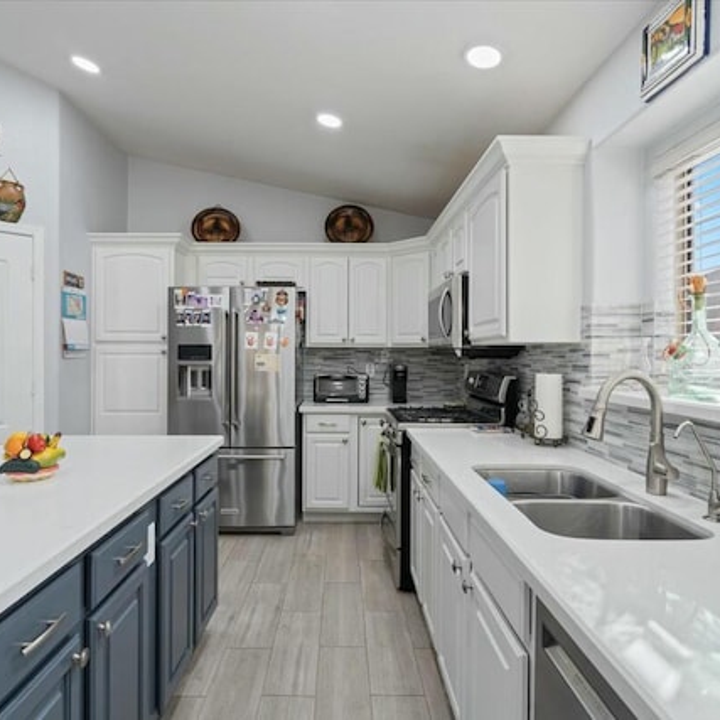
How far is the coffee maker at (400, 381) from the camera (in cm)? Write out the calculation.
Endpoints: (399, 363), (399, 404)
Actual span ≈ 34.2 cm
Span in the image = 404 − 363 = 41 px
Focal length ≈ 510 px
Depth = focal length × actual span ÷ span in the image = 510 × 34.2 ÷ 41 = 425.4 cm
